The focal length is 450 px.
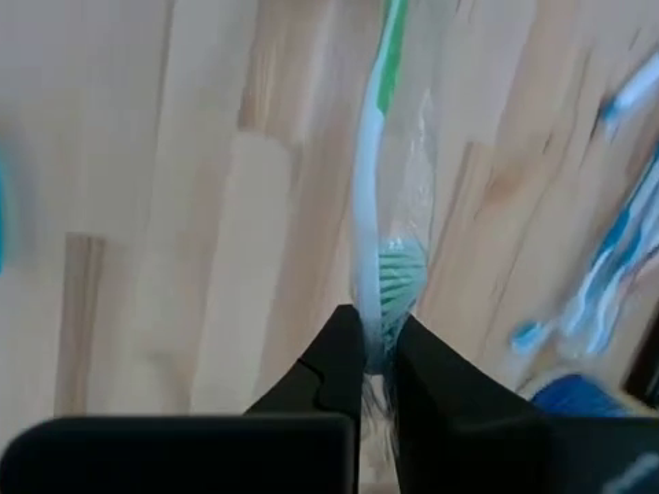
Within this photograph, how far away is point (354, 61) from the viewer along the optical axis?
274mm

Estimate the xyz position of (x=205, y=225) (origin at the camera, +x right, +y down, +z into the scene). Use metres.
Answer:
(-0.079, -0.013, 0.282)

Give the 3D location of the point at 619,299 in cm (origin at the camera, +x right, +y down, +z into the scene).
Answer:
(25.1, 4.6, 38.4)

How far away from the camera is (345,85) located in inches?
10.91

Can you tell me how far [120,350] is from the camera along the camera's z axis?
0.961 feet

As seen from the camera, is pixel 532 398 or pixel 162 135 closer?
pixel 162 135

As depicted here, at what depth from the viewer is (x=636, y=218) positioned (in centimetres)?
35.2

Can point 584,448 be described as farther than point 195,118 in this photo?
No

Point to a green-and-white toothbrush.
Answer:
(367,180)

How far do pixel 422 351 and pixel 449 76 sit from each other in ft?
0.843

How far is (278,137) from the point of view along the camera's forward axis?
0.277 meters

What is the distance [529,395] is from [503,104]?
0.820 ft

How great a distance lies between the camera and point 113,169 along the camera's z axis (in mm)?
259

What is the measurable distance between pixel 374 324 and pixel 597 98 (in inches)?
12.62

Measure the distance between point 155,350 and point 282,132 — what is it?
0.168 meters

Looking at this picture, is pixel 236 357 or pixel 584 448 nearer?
pixel 584 448

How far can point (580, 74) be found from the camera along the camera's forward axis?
1.031 feet

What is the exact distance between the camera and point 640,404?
1.365 feet
